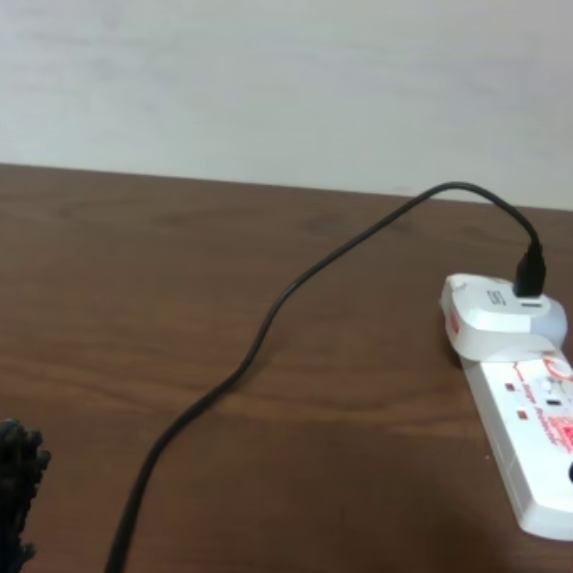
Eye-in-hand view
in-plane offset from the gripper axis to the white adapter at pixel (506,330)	12.7 cm right, 9.8 cm down.
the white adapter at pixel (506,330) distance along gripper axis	21.2 cm.
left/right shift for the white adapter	12.7 cm right.
